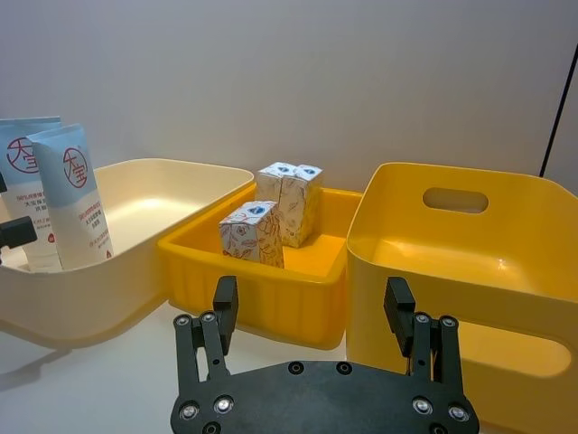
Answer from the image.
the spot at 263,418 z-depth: 10.5 cm.
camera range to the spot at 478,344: 32.9 cm.
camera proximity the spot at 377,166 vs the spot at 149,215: The spot at 377,166.
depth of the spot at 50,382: 27.5 cm.
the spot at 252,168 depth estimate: 57.0 cm.
